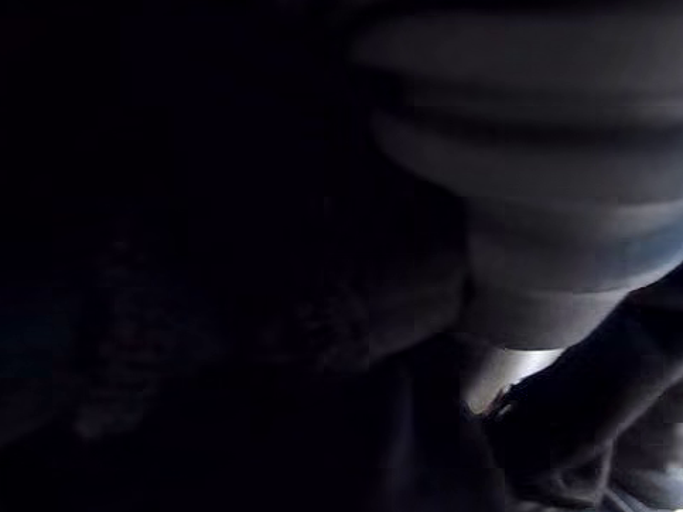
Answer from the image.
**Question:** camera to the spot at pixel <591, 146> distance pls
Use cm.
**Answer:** Roughly 6.5 cm from the viewpoint.

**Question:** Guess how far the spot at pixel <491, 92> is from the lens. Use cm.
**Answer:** 6.5 cm from the camera.

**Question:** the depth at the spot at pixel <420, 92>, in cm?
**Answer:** Depth: 7.1 cm.

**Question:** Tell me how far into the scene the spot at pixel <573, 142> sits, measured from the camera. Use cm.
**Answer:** Its depth is about 6.5 cm.

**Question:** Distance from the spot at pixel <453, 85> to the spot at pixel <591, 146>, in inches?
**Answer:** I'd say 0.9 in.

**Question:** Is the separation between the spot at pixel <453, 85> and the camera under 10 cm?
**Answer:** Yes

